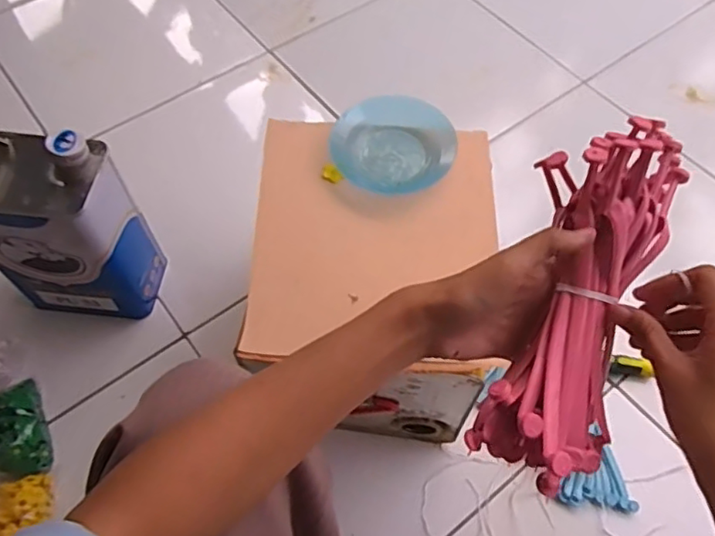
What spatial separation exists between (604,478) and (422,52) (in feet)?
2.618

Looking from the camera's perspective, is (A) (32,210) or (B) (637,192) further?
(A) (32,210)

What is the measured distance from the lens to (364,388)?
0.349m

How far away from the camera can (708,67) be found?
107.1cm

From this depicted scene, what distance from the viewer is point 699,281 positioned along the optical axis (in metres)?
0.329

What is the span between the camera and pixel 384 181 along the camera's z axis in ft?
1.967

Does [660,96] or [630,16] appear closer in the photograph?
[660,96]

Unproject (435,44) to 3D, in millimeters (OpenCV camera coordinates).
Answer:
(147, -424, 1132)

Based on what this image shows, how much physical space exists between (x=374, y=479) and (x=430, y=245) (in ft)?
0.956

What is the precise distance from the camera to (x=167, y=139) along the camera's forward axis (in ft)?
3.126

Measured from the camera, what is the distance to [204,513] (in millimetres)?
306

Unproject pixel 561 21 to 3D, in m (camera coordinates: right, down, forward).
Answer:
(0.397, -0.479, 1.159)

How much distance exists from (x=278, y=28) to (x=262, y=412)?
0.909 metres

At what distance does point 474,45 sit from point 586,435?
0.955m

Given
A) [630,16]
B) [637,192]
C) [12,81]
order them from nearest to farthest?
[637,192], [12,81], [630,16]

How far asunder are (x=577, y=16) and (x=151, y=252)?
921mm

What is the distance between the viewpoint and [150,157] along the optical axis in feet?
3.090

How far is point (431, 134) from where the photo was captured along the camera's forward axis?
61.9cm

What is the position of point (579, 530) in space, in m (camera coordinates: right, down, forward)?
(0.249, 0.295, 0.669)

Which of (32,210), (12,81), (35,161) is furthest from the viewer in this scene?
(12,81)

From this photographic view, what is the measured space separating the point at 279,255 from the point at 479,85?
68.5 centimetres

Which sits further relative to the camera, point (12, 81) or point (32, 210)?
point (12, 81)

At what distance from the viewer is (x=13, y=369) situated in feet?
2.370
